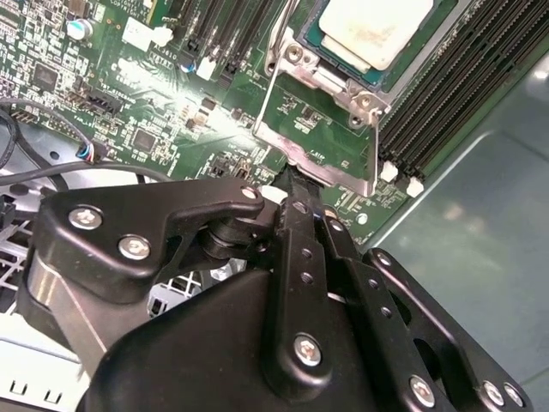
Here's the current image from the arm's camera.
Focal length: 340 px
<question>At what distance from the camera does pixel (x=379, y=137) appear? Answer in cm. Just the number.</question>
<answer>19.7</answer>
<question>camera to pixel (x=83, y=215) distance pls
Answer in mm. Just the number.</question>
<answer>70</answer>
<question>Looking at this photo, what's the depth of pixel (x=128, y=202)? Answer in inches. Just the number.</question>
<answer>3.2</answer>
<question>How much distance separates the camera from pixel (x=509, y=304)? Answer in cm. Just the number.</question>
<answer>13.8</answer>
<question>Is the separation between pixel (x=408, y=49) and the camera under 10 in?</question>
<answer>Yes</answer>
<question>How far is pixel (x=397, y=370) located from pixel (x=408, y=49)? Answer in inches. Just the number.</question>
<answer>6.3</answer>
